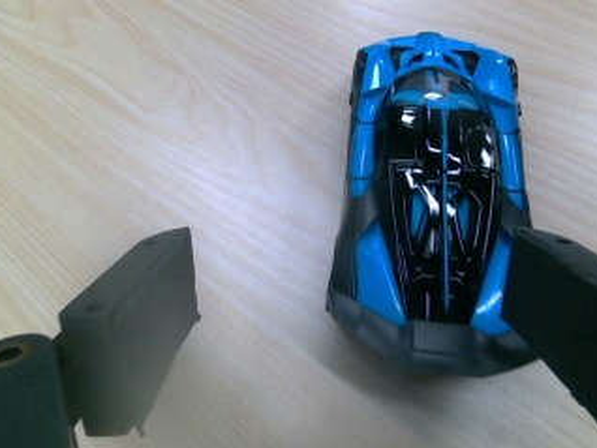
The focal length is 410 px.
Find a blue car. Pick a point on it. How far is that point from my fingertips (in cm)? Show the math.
Where the fingertips would meet: at (347, 248), depth: about 11.2 cm
Blue car: at (436, 203), depth: about 13.2 cm
Forward = object depth - fingertip depth = 13.2 - 11.2 = 2.0 cm
Right of the fingertips: about 3.0 cm
Down from the fingertips: about -1.3 cm
Straight-line distance = sqrt(forward^2 + right^2 + down^2) = sqrt(2.0^2 + 3.0^2 + (-1.3)^2) = 3.8 cm
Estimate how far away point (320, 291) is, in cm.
15.3
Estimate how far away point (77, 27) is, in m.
0.23
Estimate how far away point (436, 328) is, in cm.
11.5
